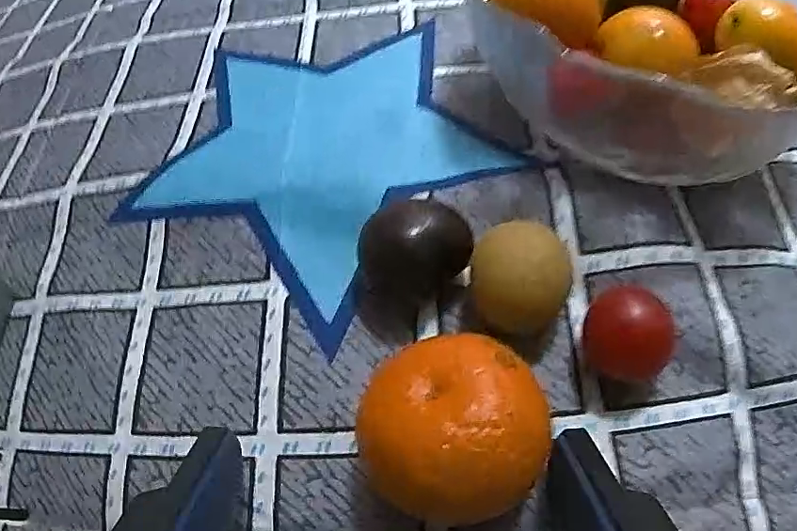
### Please state whether the dark plum is down or up from the large orange located at x=453, y=429 in the image frame.
up

### Which way across the photo must the red tomato located at x=629, y=333 be dragged so that it reaches the dark plum? Answer right or left.
left

### Which direction, right or left, would a robot push the red tomato located at x=629, y=333 to get it to the large orange located at x=453, y=429?
left

### Measured from the camera's view, what's the offset of the large orange located at x=453, y=429 from the tan round fruit located at x=520, y=276 in left/right, up/down and forward/back? Report lengths in cm. Round it.
2 left, then 3 down, then 3 back

### Assess: is the dark plum narrow enough for a finger spread of 5cm?
yes

